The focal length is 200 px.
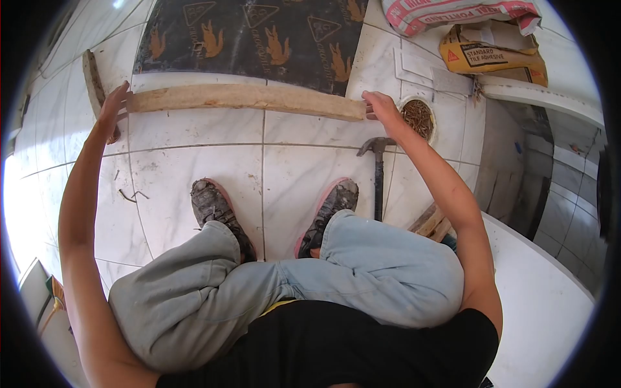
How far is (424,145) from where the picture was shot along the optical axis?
34.7 centimetres

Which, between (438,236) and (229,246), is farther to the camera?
(438,236)

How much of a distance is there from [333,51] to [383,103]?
7.75 inches

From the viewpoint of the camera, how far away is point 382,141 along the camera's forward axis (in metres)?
0.52

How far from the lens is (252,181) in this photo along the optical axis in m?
0.51

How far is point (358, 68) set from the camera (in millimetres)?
463

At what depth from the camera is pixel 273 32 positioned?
357 mm

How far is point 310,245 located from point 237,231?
0.622 feet

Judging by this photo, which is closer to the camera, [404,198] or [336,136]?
[336,136]

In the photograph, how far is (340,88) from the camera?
462 mm

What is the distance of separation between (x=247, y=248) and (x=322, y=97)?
1.297 feet

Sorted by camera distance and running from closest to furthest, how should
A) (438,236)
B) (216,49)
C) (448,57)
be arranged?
(216,49)
(448,57)
(438,236)

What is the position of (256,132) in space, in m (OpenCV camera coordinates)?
(-0.130, -0.152, 0.466)

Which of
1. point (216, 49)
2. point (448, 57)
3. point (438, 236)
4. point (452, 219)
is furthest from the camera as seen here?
point (438, 236)

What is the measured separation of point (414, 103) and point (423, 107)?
4.3cm

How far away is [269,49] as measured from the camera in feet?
1.24

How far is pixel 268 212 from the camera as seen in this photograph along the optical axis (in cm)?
54.5

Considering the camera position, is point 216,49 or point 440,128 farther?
point 440,128

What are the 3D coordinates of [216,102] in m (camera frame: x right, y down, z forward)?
(-0.193, -0.193, 0.353)

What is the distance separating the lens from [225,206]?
0.47 m

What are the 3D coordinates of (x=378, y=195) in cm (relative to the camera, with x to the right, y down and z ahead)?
(21.5, 0.4, 59.7)

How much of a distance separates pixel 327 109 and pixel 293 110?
7.5 centimetres

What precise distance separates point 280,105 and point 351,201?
31.5 centimetres
